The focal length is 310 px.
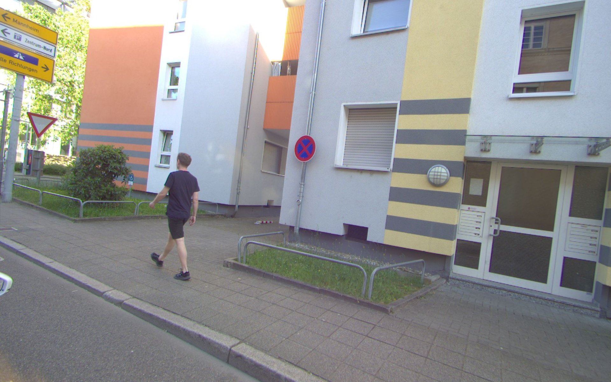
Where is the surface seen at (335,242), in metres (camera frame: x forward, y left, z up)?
(7.05, -0.64, -0.92)

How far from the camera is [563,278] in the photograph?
17.1 ft

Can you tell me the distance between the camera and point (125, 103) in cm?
1453

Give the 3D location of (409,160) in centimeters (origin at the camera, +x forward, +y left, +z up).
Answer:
(612, -200, 73)

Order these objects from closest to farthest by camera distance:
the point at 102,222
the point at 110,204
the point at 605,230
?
the point at 605,230, the point at 102,222, the point at 110,204

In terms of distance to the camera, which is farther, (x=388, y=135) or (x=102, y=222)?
(x=102, y=222)

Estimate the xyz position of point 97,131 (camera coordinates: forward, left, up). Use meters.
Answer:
(15.35, 10.22, 3.17)

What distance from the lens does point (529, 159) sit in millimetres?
5245

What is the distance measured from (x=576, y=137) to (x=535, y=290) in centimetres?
251

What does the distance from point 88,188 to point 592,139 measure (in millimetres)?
11413

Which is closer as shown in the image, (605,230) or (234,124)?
(605,230)

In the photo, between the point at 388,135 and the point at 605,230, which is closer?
the point at 605,230

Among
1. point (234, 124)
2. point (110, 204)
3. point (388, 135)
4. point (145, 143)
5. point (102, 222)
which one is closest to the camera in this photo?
point (388, 135)

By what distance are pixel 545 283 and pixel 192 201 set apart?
6.00 metres

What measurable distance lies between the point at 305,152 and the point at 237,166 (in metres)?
5.55

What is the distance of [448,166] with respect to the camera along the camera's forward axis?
18.9 ft

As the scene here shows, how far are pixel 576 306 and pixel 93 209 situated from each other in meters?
10.7

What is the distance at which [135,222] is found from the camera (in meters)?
8.86

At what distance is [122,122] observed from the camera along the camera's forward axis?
1458cm

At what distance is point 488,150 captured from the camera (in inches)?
215

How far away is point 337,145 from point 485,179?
9.83 ft

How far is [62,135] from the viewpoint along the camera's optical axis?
33.0m

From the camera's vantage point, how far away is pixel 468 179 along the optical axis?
237 inches
